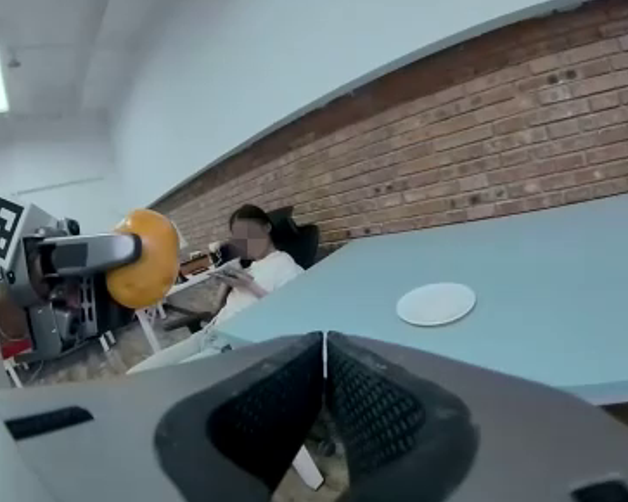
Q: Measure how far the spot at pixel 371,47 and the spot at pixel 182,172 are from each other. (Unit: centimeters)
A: 169.7 cm
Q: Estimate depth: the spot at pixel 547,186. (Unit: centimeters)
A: 70.9 cm
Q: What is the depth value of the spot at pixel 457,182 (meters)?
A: 0.906 m
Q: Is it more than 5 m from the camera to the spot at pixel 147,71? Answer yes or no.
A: No
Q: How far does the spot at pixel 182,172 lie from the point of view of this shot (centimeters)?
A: 190.0 cm
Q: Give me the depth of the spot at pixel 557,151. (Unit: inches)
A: 25.4 in
